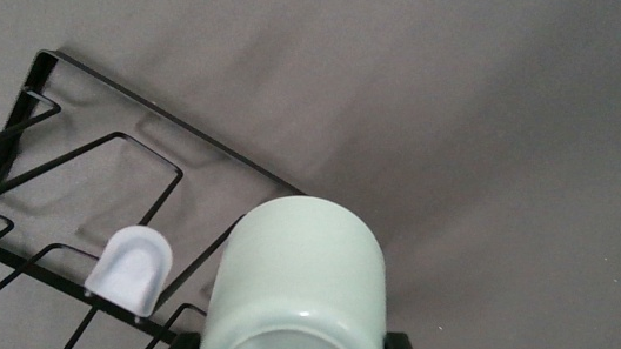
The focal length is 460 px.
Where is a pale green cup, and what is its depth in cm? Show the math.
Location: (292, 331)
Endpoints: (207, 316), (384, 343)
Size in pixels = sqrt((384 - 207)^2 + (343 - 316)^2) = 179 px
True size: about 5.4 cm
Distance from the camera = focal length * true size / size in pixels = 460 * 5.4 / 179 = 13.9 cm
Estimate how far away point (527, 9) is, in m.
0.263
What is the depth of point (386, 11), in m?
0.258
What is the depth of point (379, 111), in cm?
27.3
